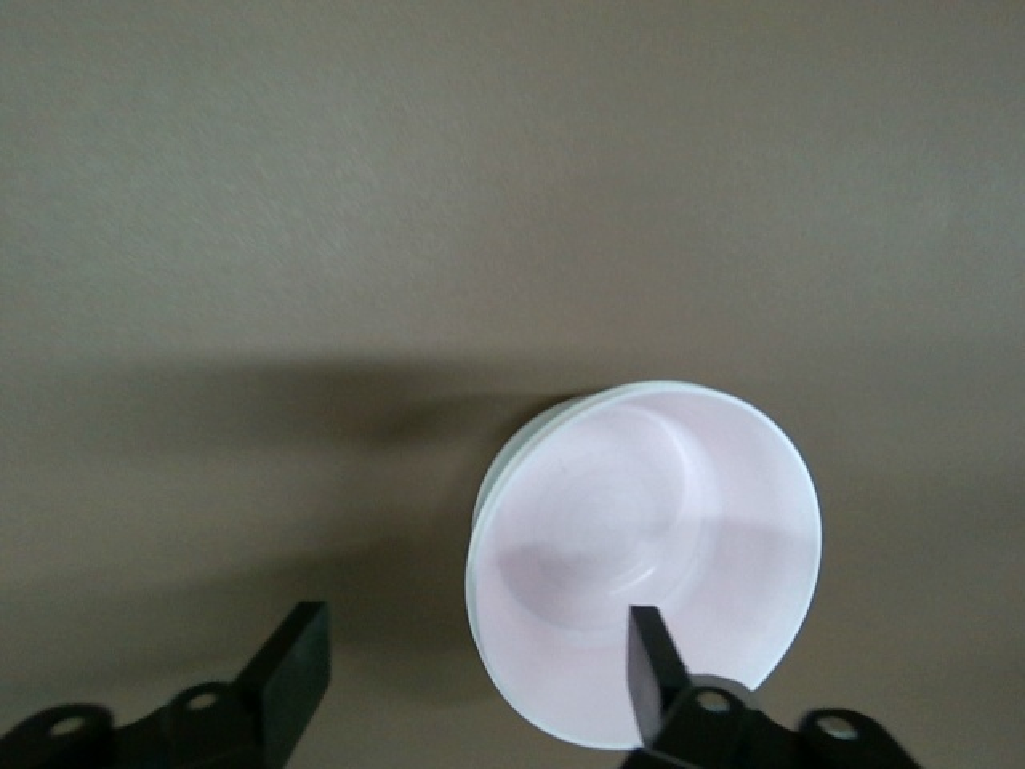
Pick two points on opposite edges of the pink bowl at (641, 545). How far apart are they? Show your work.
Actual size ≈ 12.5 cm
Edges: (473, 636), (810, 474)
Size in pixels = √((810 − 473)² + (636 − 474)²) = 374 px
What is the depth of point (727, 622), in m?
0.23
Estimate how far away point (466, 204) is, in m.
0.22
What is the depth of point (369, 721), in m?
0.23
